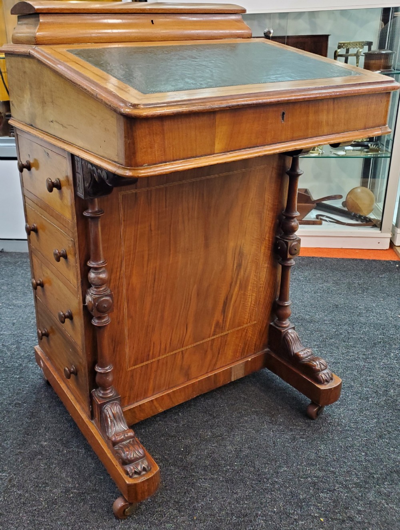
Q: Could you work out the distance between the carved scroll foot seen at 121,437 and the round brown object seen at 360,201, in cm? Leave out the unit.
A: 151.8
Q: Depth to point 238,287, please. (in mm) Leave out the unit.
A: 1799
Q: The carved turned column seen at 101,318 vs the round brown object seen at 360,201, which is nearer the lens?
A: carved turned column
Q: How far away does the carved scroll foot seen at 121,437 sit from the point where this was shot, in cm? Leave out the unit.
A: 157.8
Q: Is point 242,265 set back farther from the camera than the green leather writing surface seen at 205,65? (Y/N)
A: Y.
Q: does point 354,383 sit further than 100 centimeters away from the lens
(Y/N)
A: Y.
